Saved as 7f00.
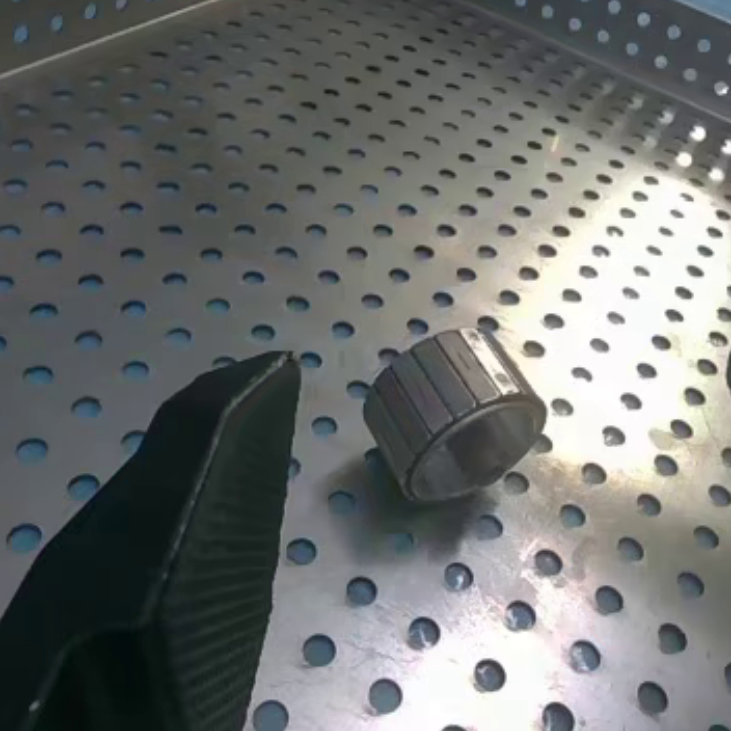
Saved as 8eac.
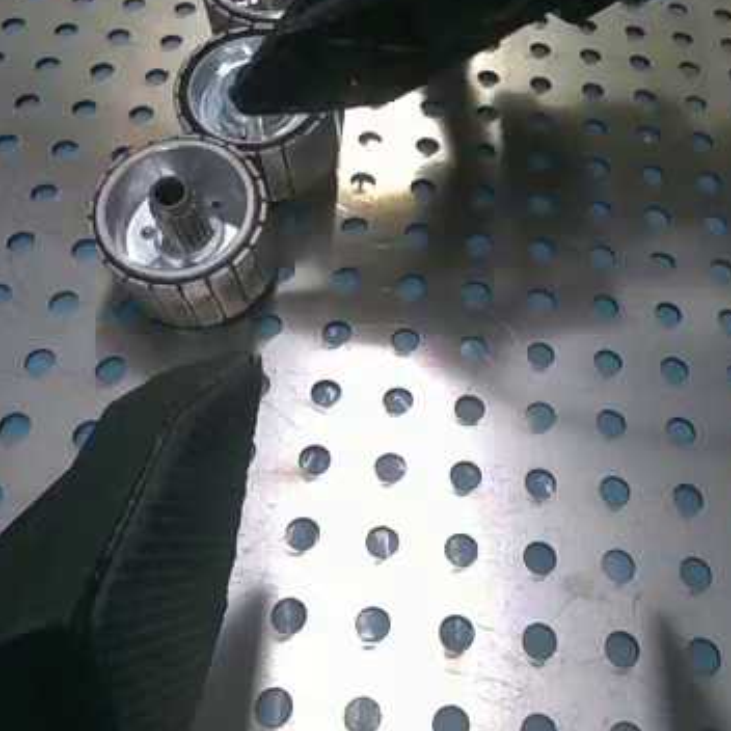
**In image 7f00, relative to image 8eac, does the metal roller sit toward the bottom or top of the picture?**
bottom

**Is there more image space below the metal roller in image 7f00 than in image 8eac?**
no

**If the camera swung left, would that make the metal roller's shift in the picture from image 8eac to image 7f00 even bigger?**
yes

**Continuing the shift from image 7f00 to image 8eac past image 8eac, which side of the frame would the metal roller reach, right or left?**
left

